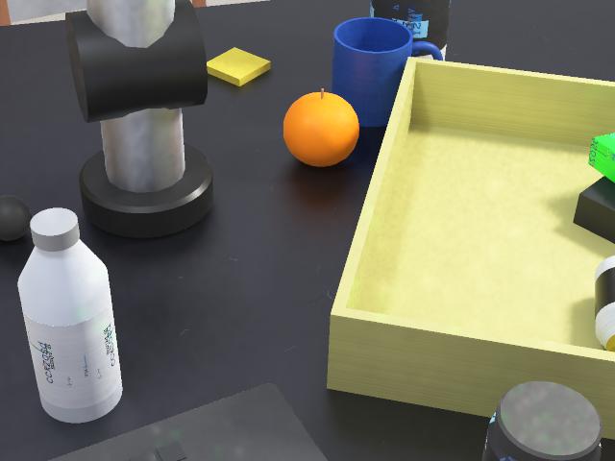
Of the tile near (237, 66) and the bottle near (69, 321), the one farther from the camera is the tile.
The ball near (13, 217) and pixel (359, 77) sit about 37.3 centimetres from each other.
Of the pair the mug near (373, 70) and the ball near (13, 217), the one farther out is the mug.
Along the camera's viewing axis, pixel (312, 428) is 72.3 centimetres out.
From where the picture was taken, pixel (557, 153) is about 101.6 centimetres away.
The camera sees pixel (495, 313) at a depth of 82.1 centimetres.
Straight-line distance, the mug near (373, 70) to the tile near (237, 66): 18.9 centimetres.
